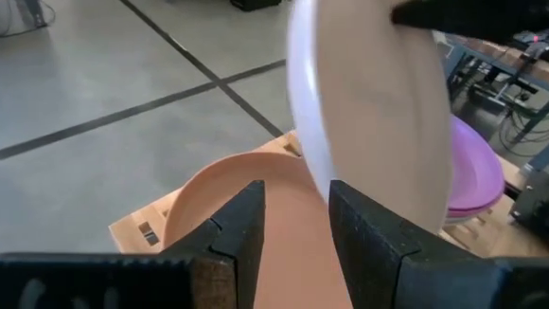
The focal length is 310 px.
lateral correction for the purple plate at (477, 184)	0.216 m right
the purple plate at (477, 184) approach depth from fingertips	0.205 m
